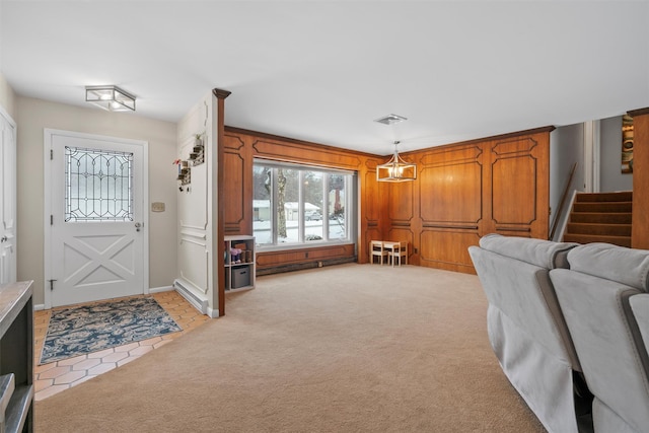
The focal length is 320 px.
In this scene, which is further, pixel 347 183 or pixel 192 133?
pixel 347 183

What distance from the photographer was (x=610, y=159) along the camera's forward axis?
6.82 meters

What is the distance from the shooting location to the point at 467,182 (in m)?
5.87

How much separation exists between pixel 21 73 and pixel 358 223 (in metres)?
5.45

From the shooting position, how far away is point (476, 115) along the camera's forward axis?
430 cm

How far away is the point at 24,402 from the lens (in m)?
1.23

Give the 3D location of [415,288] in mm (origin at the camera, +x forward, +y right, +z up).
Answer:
(4598, 1293, -1026)

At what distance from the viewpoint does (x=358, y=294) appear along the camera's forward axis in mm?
4250

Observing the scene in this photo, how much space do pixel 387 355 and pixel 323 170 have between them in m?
4.43

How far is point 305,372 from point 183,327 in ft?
4.95

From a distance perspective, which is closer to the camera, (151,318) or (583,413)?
(583,413)

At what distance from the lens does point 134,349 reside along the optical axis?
2576 millimetres

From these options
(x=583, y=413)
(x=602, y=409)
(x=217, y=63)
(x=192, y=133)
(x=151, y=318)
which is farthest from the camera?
(x=192, y=133)

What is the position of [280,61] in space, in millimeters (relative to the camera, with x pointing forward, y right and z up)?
(2754, -376, 1324)

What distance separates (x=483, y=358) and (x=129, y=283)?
4.08 m

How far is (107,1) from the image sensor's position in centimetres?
197

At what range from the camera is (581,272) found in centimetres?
123

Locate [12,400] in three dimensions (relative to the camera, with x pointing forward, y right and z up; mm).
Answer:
(1233, -1192, -701)

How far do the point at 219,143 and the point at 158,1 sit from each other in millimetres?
1482

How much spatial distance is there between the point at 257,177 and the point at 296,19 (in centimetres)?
365

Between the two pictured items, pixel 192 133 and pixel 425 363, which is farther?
pixel 192 133

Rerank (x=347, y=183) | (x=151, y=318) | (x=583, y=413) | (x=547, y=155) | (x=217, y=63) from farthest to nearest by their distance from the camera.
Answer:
(x=347, y=183)
(x=547, y=155)
(x=151, y=318)
(x=217, y=63)
(x=583, y=413)

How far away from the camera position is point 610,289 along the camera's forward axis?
3.37 feet
